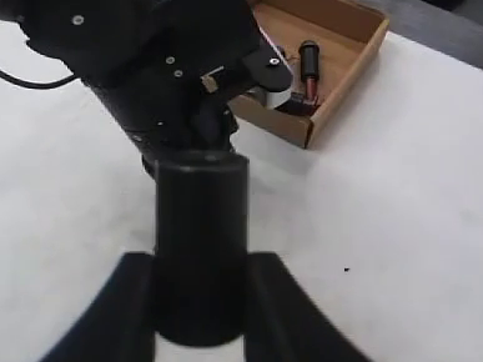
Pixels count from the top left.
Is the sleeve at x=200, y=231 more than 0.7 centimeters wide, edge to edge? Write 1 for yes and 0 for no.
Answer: 1
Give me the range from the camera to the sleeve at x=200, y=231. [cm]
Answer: 11 centimeters
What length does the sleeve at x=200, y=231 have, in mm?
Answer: 36 millimeters
